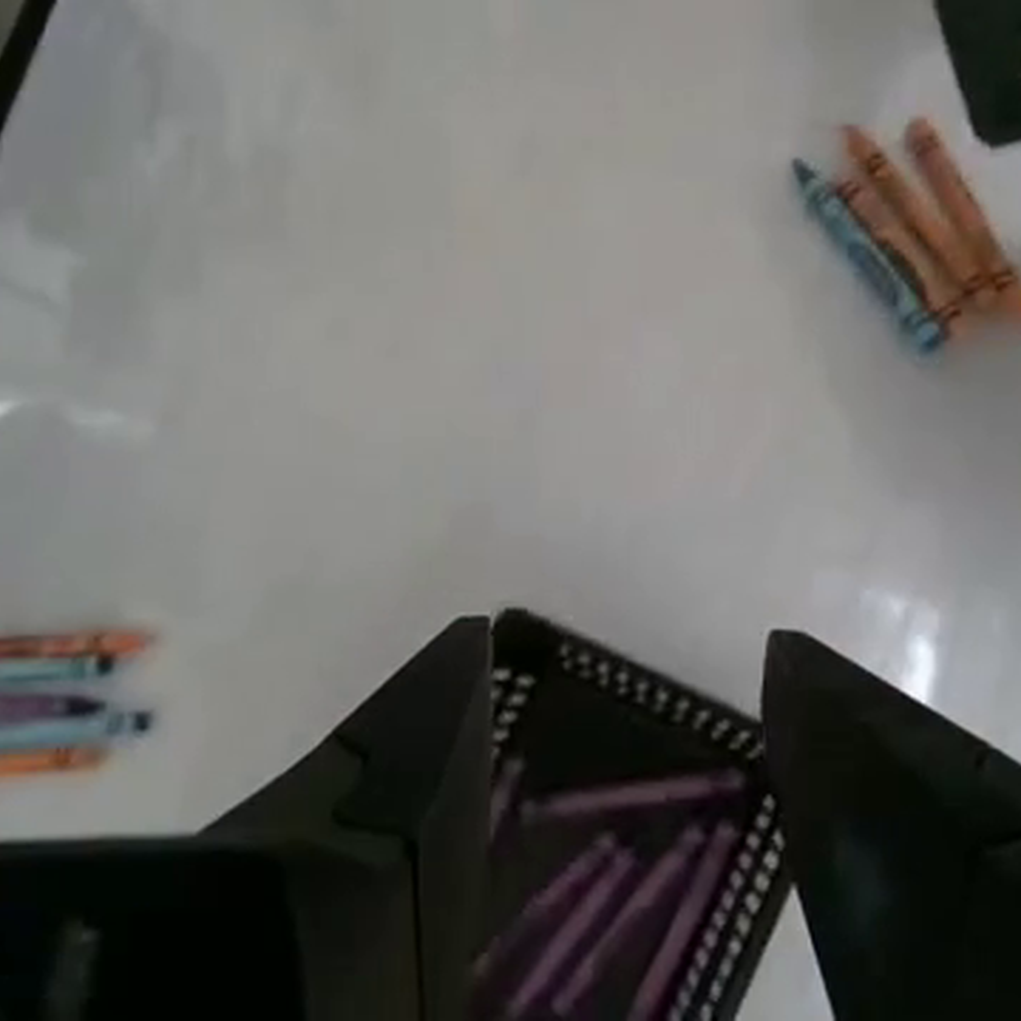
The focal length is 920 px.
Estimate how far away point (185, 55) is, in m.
0.418
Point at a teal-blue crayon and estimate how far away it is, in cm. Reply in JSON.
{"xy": [29, 735], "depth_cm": 35.8}
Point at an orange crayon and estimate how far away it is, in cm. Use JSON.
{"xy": [923, 140], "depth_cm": 34.7}
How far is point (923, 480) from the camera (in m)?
0.329
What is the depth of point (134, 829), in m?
0.350
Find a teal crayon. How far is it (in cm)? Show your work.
Position in the image: (886, 279)
Opposite edges: (799, 160), (938, 343)
Size in pixels = sqrt((938 - 799)^2 + (343 - 160)^2) = 230 px
Actual size ≈ 8.9 cm
Distance = focal length * actual size / size in pixels = 920 * 8.9 / 230 = 35.6 cm
